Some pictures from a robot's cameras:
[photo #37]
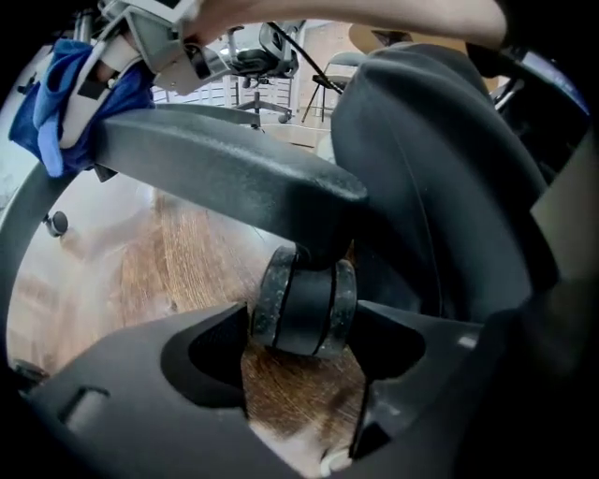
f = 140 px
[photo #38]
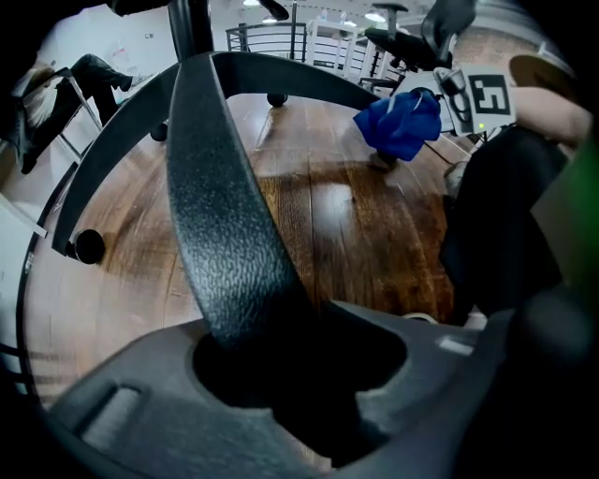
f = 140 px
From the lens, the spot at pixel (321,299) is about 134 mm away.
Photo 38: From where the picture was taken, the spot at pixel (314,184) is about 197 mm away.
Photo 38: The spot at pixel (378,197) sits 195 mm from the camera.
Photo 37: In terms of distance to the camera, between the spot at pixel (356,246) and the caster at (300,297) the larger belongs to the spot at pixel (356,246).
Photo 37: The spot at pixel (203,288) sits 103 mm from the camera.
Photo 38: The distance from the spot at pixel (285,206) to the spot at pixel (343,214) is 76 mm.
